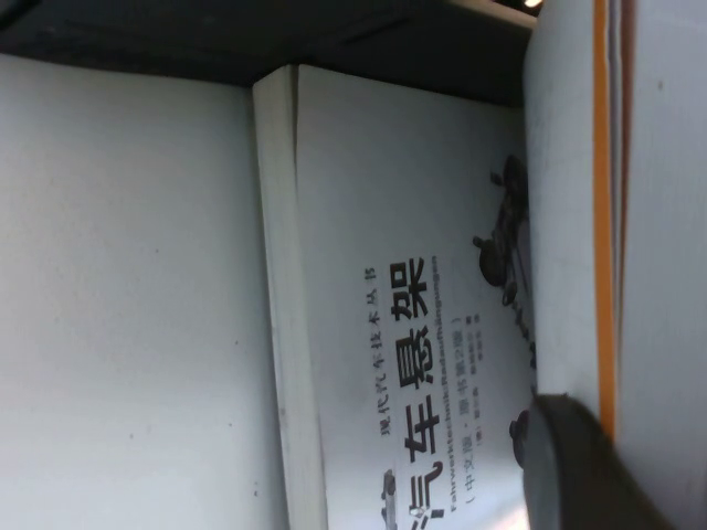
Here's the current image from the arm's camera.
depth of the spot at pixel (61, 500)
Around 192mm.
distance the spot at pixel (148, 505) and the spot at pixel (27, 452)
Looks like 42mm.
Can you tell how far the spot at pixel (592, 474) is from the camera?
84mm, roughly.
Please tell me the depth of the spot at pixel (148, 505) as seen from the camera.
Close to 211mm.
